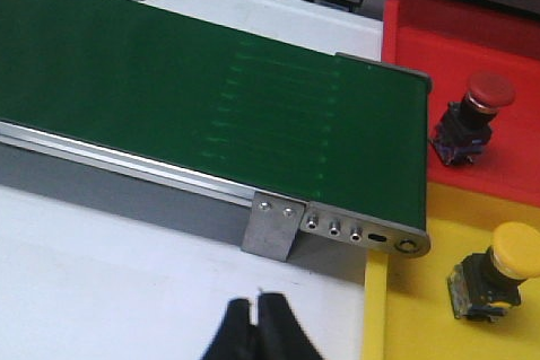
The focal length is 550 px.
Q: If a scanner read the photo column by column starting from the right, which would it reach first: the yellow button at (x=522, y=251) or the green conveyor? Return JSON.
A: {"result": "the yellow button"}
Q: I want to add a text label beside the yellow button at (x=522, y=251) on its side away from the gripper. Should it go to the left or right of the yellow button at (x=522, y=251)? Return JSON.
A: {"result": "right"}
Q: Splitting the image down the middle, would the right piece hold less or more of the green conveyor than the left piece? Return JSON.
A: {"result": "less"}
Q: With y measured upward from the image's bottom edge, is the y of the yellow button at (x=522, y=251) less than the y of the green conveyor? Return JSON.
A: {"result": "yes"}
